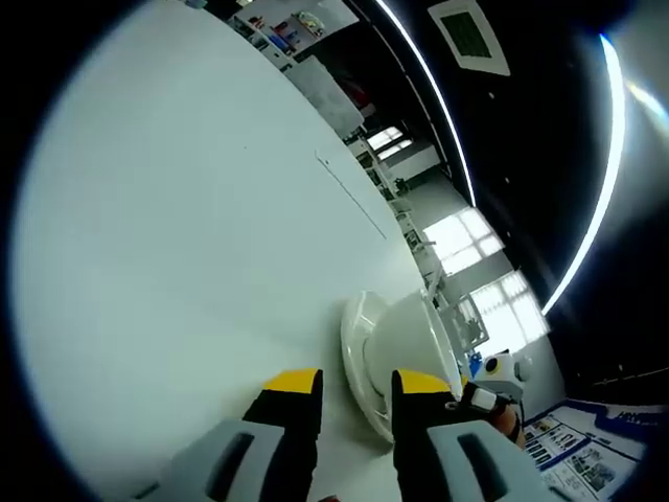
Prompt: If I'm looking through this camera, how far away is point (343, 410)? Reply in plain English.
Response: Around 5.1 inches.

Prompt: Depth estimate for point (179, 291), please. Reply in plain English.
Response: Around 2.9 inches.

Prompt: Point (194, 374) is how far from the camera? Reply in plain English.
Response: It's about 2.5 inches away.

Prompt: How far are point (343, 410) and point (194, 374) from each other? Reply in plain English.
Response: Somewhere around 4.0 inches.

